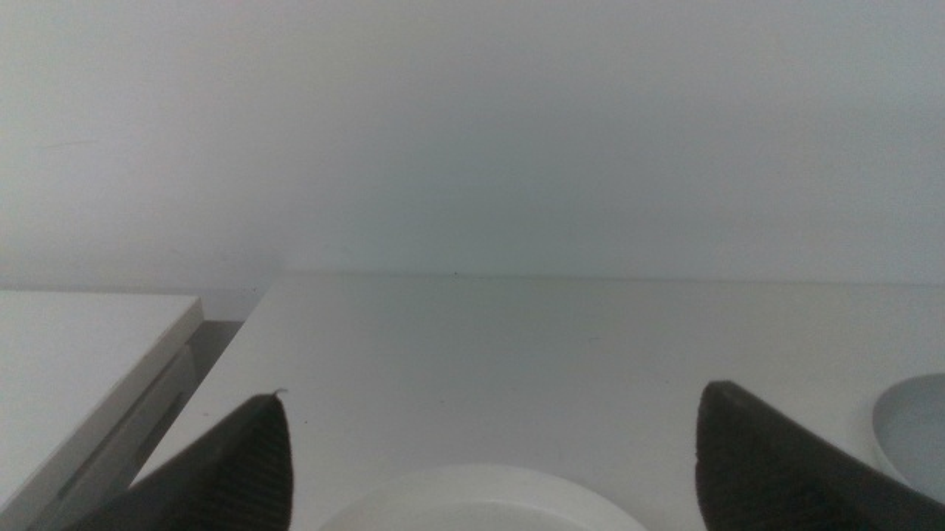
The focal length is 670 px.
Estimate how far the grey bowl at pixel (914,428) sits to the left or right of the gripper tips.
Right: 28.5 centimeters.

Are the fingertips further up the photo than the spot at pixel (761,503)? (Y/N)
Y.

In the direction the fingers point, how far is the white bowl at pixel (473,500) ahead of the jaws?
20.0 centimeters.

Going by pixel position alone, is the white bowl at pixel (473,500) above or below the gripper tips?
Below.

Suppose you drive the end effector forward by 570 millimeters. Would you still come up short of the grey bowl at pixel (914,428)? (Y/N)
N.

